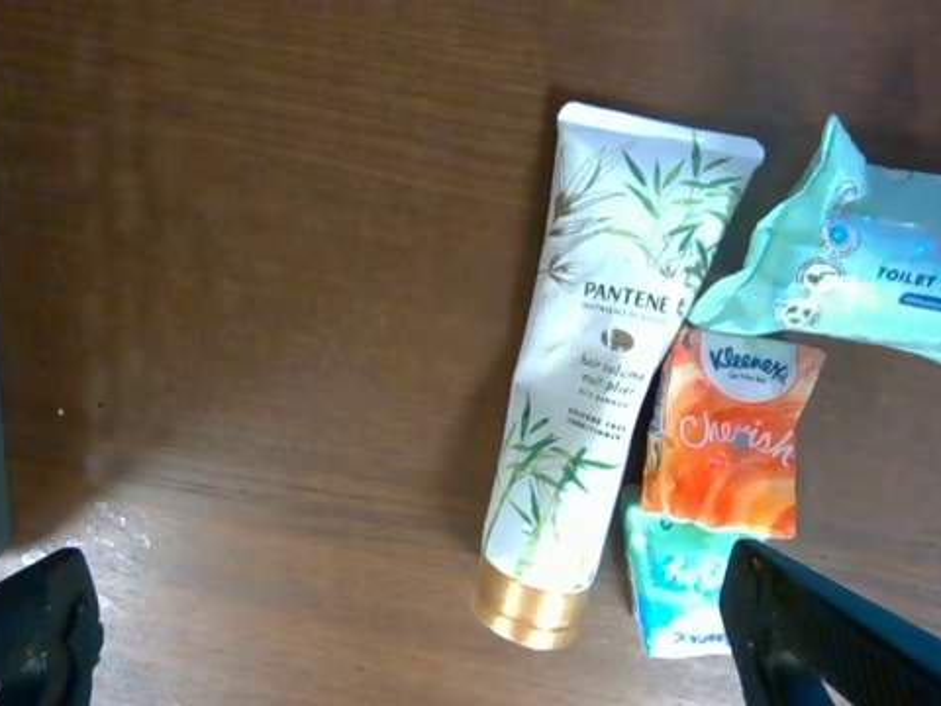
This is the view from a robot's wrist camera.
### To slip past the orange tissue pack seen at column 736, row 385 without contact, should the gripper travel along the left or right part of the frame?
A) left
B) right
A) left

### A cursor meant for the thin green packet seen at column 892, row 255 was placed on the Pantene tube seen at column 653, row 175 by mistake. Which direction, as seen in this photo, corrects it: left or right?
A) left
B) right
B) right

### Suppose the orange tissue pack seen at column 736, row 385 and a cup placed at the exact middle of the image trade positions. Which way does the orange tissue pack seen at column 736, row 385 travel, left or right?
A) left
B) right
A) left

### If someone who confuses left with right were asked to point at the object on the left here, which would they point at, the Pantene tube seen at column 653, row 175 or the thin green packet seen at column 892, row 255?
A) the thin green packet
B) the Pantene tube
A) the thin green packet

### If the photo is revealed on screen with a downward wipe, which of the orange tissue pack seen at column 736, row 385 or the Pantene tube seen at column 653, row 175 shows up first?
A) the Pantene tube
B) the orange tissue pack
A) the Pantene tube

